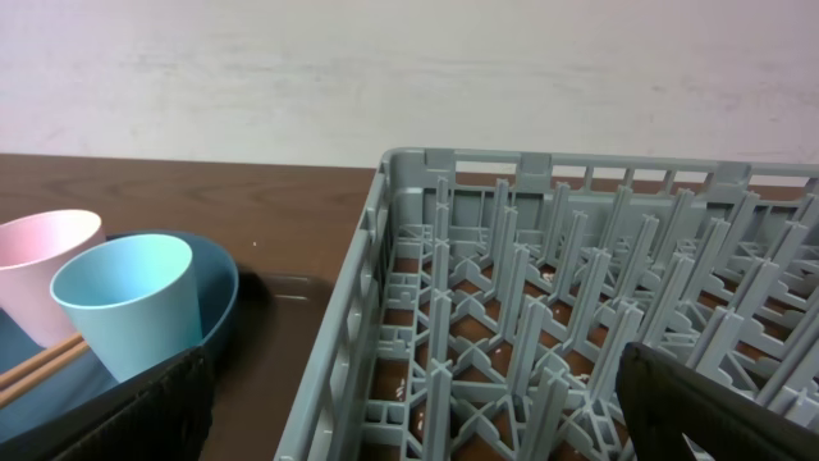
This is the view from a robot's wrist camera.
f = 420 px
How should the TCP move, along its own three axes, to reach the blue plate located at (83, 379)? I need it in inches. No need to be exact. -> left: 9 in; down: 6 in; forward: 6 in
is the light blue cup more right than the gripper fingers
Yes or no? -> no
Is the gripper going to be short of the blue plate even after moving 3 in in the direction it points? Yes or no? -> yes
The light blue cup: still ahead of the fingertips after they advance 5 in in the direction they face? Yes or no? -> yes
